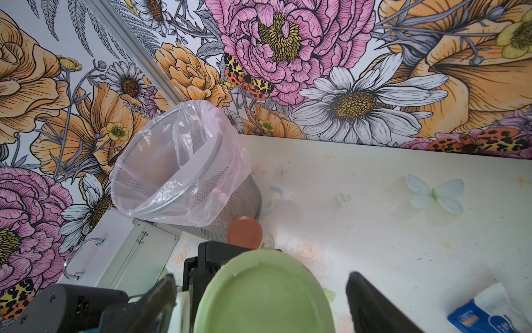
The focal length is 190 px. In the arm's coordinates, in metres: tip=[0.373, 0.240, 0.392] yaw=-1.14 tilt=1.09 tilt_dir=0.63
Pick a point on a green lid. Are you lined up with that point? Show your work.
Green lid: pixel (263, 295)
Where the gripper would land if lowered straight down: (276, 285)
Offset right in the image: about -0.009 m
Offset up in the image: about -0.005 m
Image right, in the arm's axes = (cos(yaw), sin(yaw)) = (cos(-1.14), sin(-1.14)) = (0.418, -0.909)
Image up, in the arm's axes = (-sin(yaw), cos(yaw)) = (0.909, 0.418)
Move = offset right * image right + offset up * image up = -0.009 * (0.418, -0.909) + (-0.005) * (0.909, 0.418) = (-0.008, 0.006) m
Target = tip + move = (0.373, 0.240) + (-0.008, 0.006) = (0.365, 0.246) m
Distance to move = sqrt((-0.008)^2 + 0.006^2) = 0.010 m
Lined up (within 0.02 m)? 0.010 < 0.02, so yes
